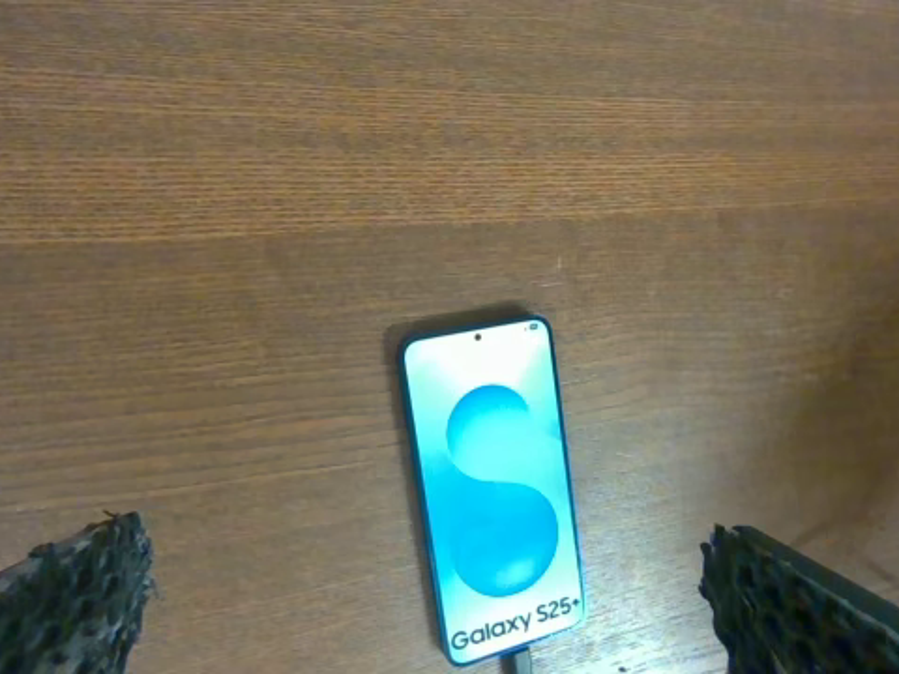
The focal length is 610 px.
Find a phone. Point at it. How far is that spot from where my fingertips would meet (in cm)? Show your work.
Where the fingertips would meet: at (431, 553), depth ≈ 9.5 cm
Phone: at (476, 371), depth ≈ 28.3 cm
Forward = object depth − fingertip depth = 28.3 − 9.5 = 18.8 cm
Right of the fingertips ≈ 1.9 cm
Down from the fingertips ≈ -1.8 cm
Straight-line distance = √(forward² + right² + down²) = √(18.8² + 1.9² + (-1.8)²) = 19.0 cm
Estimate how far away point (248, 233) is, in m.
0.258
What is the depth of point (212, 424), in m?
0.256
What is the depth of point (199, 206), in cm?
25.1
